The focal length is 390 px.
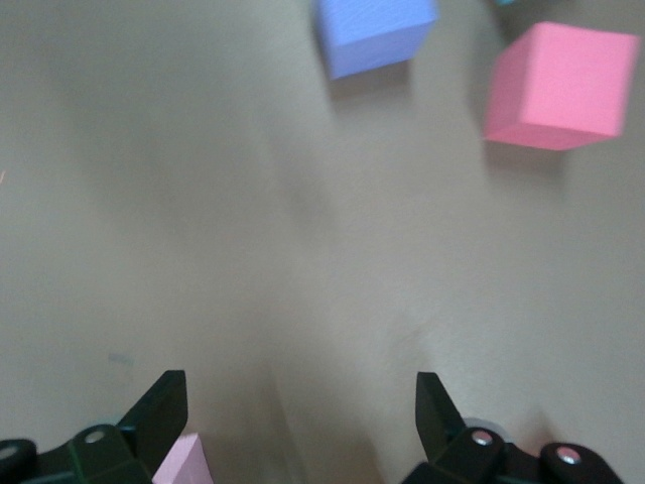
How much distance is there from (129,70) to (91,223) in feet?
0.385

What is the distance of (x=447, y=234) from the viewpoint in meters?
0.298

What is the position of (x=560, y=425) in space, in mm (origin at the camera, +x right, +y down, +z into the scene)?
(189, 144, 312)

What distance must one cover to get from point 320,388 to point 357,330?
55mm

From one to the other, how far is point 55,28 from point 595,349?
475mm

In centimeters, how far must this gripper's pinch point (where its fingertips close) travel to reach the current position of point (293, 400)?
15.5

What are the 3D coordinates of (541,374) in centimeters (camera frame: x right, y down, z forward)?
(17.2, 10.2, 30.8)

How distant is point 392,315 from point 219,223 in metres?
0.150

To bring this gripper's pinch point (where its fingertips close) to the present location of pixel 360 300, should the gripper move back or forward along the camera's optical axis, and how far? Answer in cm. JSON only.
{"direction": "forward", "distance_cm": 13.7}

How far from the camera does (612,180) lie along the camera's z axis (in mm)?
297

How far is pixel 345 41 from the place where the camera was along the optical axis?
0.229 m

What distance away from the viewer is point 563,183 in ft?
0.972

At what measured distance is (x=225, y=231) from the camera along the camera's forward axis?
295mm

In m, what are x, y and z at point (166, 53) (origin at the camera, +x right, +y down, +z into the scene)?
(-0.117, -0.141, 0.284)

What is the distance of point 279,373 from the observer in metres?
0.304

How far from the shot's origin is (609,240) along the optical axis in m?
0.300

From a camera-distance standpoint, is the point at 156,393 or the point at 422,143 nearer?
the point at 156,393

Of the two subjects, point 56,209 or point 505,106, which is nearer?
point 505,106

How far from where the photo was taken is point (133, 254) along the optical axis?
29.6cm

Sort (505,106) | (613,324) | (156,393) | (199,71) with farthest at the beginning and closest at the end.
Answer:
(613,324)
(199,71)
(505,106)
(156,393)

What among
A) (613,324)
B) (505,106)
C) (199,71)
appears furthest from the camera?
(613,324)

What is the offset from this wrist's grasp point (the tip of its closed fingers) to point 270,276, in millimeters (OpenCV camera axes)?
(-32, -39, 134)

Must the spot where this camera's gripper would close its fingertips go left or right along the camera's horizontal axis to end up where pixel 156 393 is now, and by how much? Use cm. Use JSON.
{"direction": "left", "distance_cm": 4.6}

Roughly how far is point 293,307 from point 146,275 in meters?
0.115

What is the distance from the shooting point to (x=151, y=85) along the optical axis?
286 mm

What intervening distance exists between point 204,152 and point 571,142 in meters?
0.260
